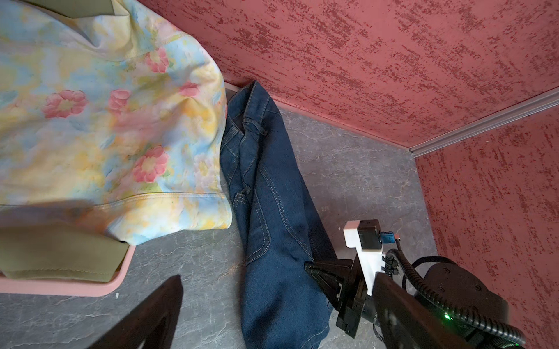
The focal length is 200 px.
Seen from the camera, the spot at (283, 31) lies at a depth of 0.355m.
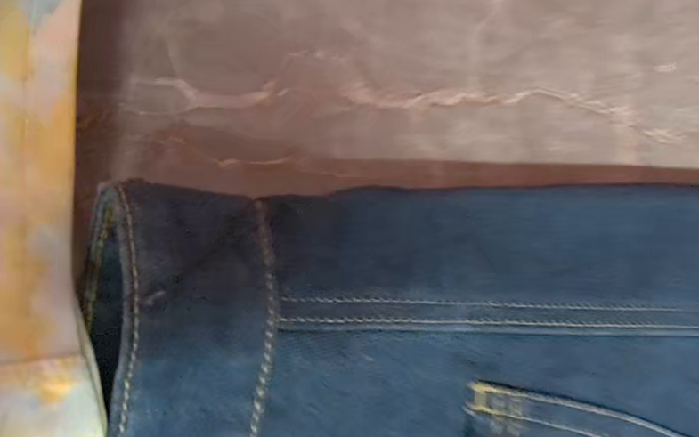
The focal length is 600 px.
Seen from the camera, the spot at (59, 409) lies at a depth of 0.156m.
